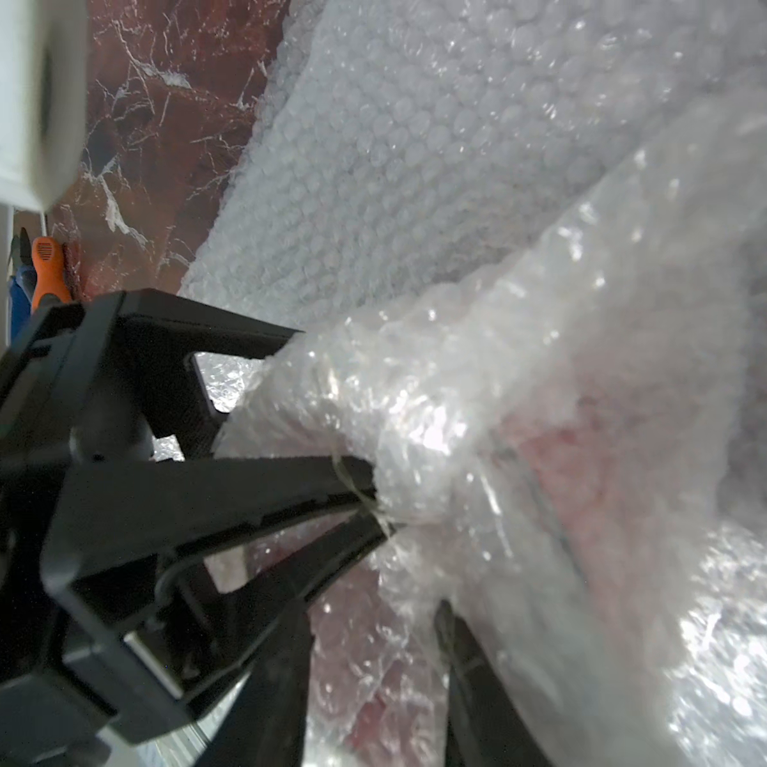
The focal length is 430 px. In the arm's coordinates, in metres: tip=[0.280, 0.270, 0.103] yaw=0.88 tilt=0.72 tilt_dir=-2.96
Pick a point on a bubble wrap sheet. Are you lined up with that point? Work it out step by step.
Bubble wrap sheet: at (450, 116)
Going straight down, the gripper lands at: (496, 512)
Gap right in the image ≈ -0.017 m
Gap up in the image ≈ 0.143 m
Image right, in the arm's axes = (cos(yaw), sin(yaw)) = (cos(0.88), sin(0.88)) = (0.637, 0.771)
Image up, in the arm's axes = (-sin(yaw), cos(yaw)) = (-0.771, 0.637)
Move = gap right × image right + gap up × image up = -0.017 × (0.637, 0.771) + 0.143 × (-0.771, 0.637) = (-0.121, 0.078) m
New position = tip + move = (0.280, 0.270) + (-0.121, 0.078) = (0.159, 0.348) m
Length of the move = √((-0.121)² + 0.078²) = 0.144 m
Lined up (within 0.02 m)? 0.144 ≥ 0.02, so no
